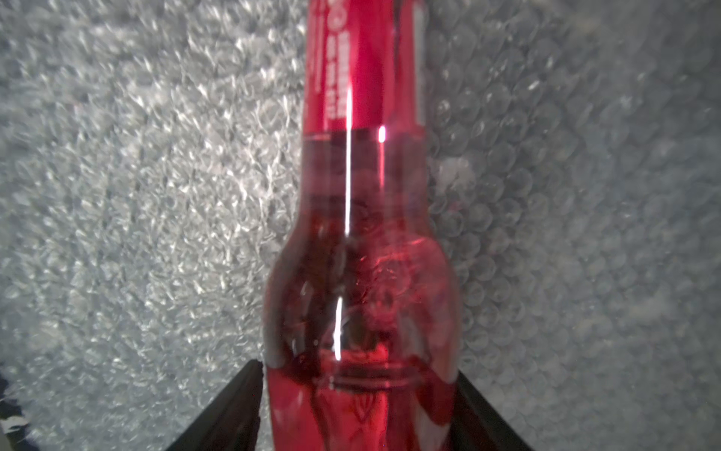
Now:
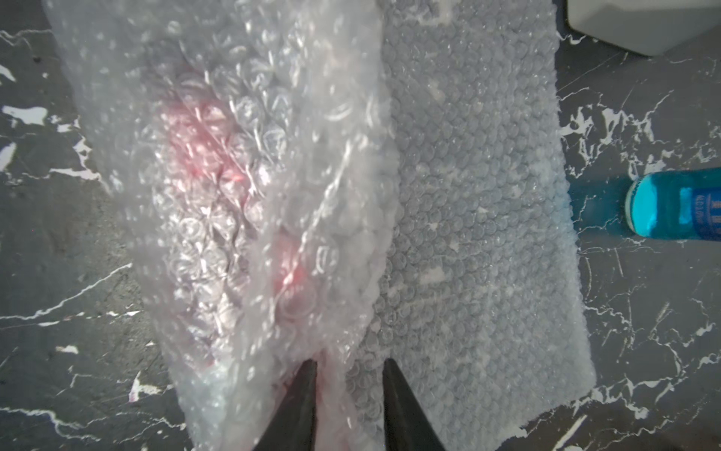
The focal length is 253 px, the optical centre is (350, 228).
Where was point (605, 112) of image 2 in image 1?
out of view
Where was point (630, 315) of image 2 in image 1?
out of view
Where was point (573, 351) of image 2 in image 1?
out of view
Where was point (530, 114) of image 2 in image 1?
out of view
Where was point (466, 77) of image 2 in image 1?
out of view
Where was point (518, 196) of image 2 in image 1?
out of view
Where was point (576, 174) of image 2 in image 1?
out of view
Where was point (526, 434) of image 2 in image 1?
out of view
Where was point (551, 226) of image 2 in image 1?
out of view
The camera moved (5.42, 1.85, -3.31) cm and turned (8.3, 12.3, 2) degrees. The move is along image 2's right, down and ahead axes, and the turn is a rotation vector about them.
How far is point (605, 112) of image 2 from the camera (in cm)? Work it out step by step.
Same point in image 1: out of view, so can't triangulate
Estimated depth ~ 20.7 cm
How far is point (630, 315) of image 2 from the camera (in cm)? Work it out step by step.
Same point in image 1: out of view, so can't triangulate
Estimated depth ~ 23.6 cm
